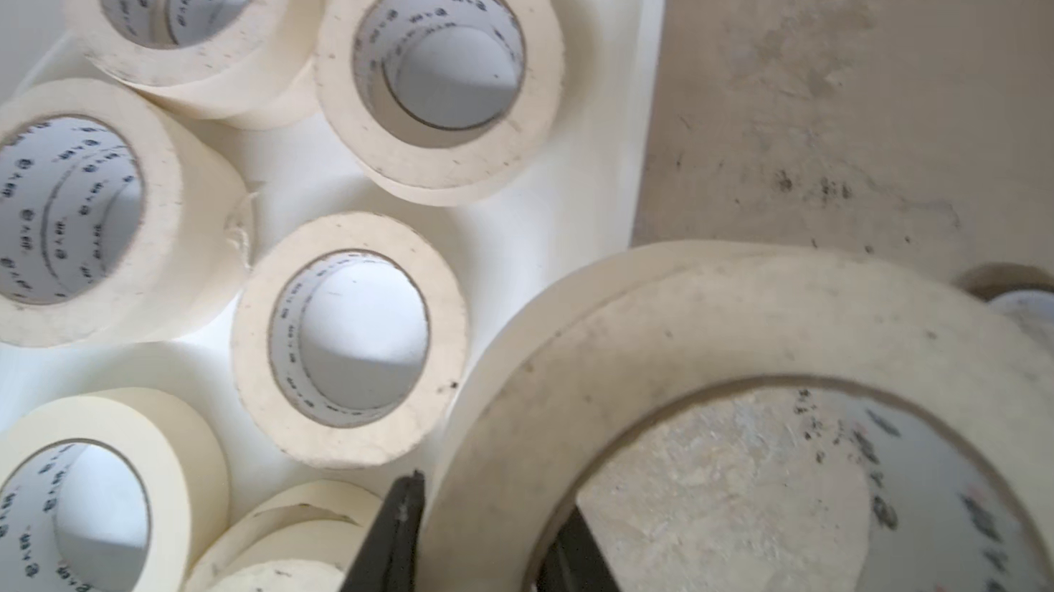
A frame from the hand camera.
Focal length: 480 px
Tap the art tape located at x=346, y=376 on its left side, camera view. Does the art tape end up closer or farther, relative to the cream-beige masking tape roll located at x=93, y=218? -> farther
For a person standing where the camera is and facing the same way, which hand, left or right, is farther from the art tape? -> right
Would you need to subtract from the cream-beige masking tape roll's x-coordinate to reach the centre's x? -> no
